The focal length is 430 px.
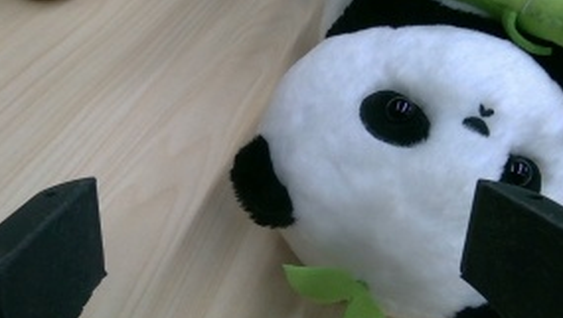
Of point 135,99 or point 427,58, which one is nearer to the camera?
point 427,58

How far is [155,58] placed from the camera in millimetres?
297

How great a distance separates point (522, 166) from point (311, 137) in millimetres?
77

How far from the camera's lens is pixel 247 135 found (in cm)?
27.1

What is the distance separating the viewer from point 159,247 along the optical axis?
0.714ft

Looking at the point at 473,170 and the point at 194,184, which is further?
the point at 194,184

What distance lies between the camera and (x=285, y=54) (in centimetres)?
32.1

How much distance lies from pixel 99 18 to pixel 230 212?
18.9cm

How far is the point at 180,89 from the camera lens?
28.4 cm

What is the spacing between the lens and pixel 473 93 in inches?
6.17

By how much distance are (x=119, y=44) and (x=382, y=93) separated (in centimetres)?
21.0

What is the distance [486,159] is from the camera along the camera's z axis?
0.495 ft

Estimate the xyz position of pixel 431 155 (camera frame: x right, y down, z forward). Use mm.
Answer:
(51, -1, 151)

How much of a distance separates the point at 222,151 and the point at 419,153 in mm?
136

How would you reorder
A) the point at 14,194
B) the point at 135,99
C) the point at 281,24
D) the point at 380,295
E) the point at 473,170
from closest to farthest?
the point at 473,170
the point at 380,295
the point at 14,194
the point at 135,99
the point at 281,24

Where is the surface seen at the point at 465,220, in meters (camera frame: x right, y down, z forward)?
(0.063, 0.021, 0.152)

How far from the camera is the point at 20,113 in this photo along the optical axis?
25.2cm
